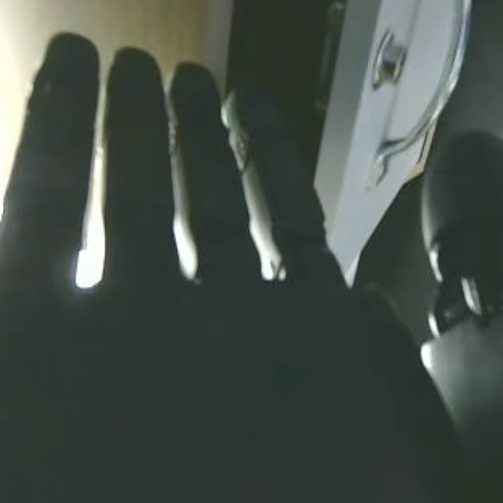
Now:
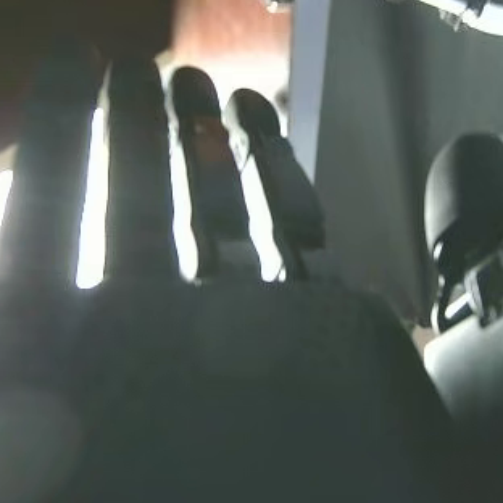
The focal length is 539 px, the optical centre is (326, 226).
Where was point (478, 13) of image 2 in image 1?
out of view
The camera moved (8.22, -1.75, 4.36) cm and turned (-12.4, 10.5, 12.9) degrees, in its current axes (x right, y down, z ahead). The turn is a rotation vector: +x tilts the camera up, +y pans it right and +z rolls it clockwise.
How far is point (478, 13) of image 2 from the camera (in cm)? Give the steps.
Same point in image 1: out of view, so can't triangulate
Depth by eye ~ 46.7 cm
